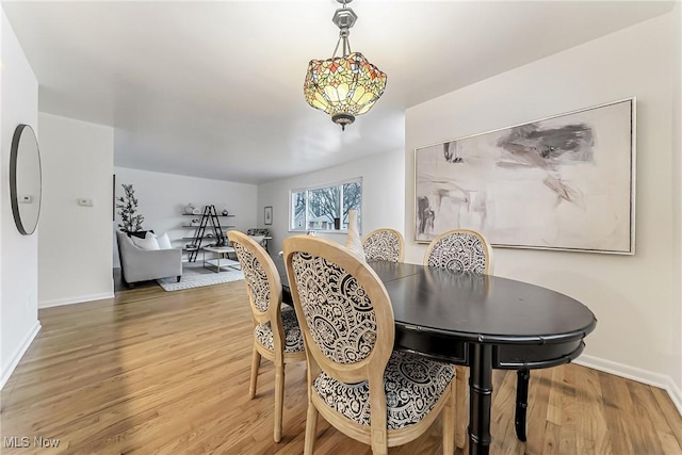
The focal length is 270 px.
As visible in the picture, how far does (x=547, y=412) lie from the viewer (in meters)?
1.42

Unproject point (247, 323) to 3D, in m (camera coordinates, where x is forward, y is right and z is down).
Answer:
(2.71, -0.94, 0.97)

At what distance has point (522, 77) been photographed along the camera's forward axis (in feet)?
7.00

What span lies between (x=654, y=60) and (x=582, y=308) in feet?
6.03

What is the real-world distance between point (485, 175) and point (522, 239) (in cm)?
61

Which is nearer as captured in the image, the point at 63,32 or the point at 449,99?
the point at 63,32

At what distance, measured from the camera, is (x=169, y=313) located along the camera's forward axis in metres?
2.94

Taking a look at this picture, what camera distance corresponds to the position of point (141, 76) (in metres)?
2.26

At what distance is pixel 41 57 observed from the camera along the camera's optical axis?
6.63 ft

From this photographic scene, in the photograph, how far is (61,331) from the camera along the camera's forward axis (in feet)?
7.79

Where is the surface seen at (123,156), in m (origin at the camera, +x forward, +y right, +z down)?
(4.88, -3.97, -1.30)

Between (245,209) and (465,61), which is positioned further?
(245,209)

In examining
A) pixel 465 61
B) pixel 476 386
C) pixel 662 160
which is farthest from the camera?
pixel 465 61

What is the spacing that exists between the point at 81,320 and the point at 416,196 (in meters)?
3.58

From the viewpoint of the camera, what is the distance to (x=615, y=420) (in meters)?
1.36

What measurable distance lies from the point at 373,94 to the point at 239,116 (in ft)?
7.29

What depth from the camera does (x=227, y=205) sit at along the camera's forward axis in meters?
7.59

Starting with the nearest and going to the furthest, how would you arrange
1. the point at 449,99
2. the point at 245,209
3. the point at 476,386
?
the point at 476,386
the point at 449,99
the point at 245,209

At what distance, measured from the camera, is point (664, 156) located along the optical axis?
1.60 m

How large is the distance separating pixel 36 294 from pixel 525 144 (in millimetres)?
4368

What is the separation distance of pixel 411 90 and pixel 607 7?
1292 mm

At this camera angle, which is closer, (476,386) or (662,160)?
(476,386)

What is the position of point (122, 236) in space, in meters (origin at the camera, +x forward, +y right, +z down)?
(4.09, -3.34, 0.13)
